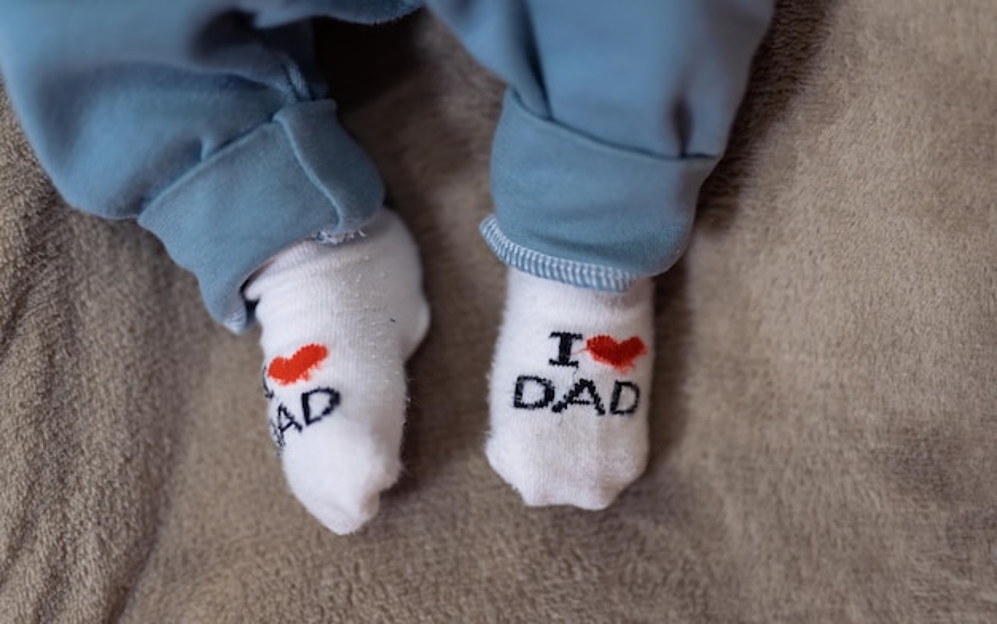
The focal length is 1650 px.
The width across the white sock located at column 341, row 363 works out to 0.040 metres.
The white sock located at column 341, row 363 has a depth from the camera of 0.479 metres.
